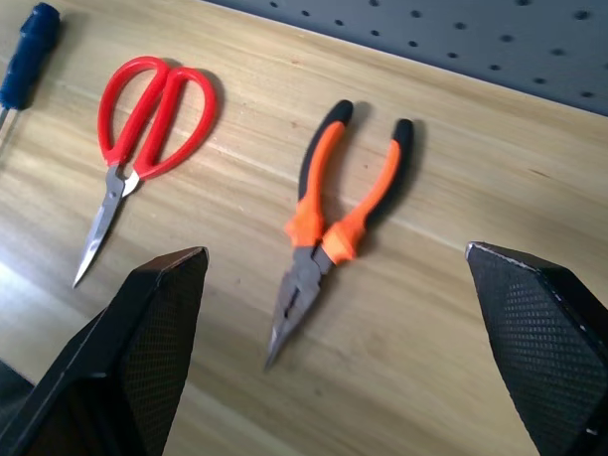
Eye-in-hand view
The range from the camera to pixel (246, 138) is 25.7 centimetres.
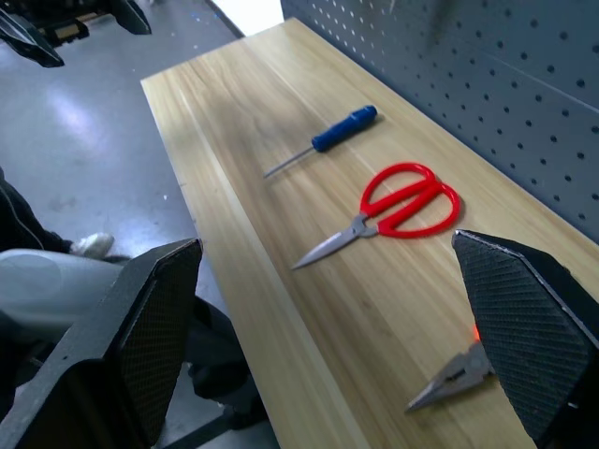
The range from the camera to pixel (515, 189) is 34.2 centimetres.
